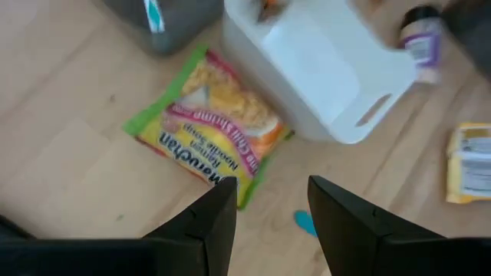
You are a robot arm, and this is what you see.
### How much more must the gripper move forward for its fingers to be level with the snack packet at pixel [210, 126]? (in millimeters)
Counting only the direction the gripper points, the snack packet at pixel [210, 126] is ahead of the jaw tips by 143mm.

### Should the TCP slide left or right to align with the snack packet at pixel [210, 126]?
The side of the gripper that the snack packet at pixel [210, 126] is on is the left.

